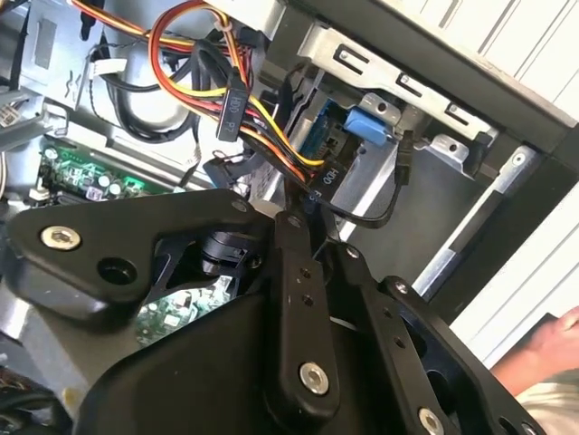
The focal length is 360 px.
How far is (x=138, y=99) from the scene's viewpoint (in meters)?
0.28

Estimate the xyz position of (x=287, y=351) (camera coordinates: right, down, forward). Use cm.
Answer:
(0.0, 2.5, 6.6)

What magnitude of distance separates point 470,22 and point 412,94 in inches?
8.10

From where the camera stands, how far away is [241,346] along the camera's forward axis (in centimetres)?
7.2

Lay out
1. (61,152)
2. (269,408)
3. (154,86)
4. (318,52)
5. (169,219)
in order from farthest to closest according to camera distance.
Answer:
(61,152) > (154,86) > (318,52) > (169,219) > (269,408)

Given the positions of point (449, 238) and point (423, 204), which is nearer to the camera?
point (449, 238)

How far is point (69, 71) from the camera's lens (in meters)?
0.21

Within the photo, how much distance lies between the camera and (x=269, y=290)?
89 mm

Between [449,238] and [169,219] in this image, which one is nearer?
[169,219]

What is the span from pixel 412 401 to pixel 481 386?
1.11 inches

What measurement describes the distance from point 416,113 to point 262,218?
0.08 m

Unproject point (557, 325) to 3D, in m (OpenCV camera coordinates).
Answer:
(0.443, 0.179, 0.583)

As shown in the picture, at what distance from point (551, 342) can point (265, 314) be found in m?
0.71

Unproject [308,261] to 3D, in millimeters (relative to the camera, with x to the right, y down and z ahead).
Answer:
(5, 12, 96)

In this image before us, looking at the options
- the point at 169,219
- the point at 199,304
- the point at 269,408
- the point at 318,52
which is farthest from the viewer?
the point at 199,304

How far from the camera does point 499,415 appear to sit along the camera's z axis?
0.08 meters

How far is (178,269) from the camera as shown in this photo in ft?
0.34

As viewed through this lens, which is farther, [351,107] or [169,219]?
[351,107]

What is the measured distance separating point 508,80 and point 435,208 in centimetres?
8.2

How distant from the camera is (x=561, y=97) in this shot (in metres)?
0.30

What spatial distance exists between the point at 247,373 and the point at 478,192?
0.13 metres

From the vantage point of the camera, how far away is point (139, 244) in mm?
77

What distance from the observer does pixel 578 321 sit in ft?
1.86
